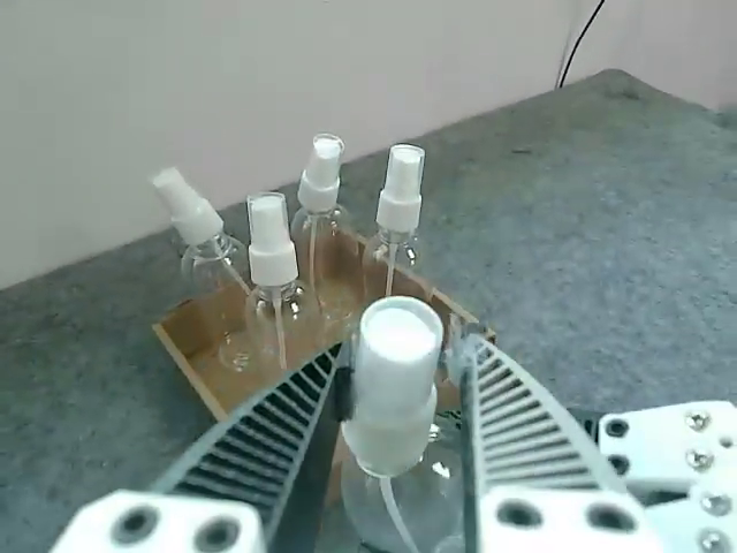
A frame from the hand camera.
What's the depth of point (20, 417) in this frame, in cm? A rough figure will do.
33 centimetres, roughly.

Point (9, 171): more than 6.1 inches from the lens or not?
yes

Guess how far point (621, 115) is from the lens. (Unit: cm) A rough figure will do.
It's about 59 centimetres away.

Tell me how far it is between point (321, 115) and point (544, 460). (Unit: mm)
roughly 455 millimetres

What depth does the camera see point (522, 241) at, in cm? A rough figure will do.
Estimated at 43 centimetres.

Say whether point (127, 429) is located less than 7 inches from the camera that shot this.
no

